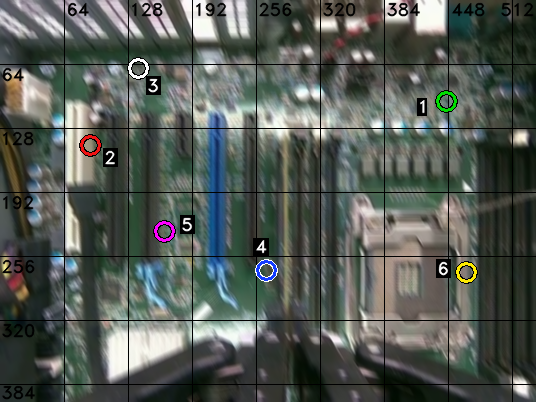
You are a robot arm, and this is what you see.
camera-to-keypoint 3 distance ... 8 in
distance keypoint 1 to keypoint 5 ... 8 in
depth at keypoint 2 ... 8 in
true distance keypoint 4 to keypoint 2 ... 5 in
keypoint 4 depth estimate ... 8 in
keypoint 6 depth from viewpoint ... 8 in
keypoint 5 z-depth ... 8 in
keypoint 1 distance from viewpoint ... 8 in
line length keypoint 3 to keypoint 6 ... 9 in
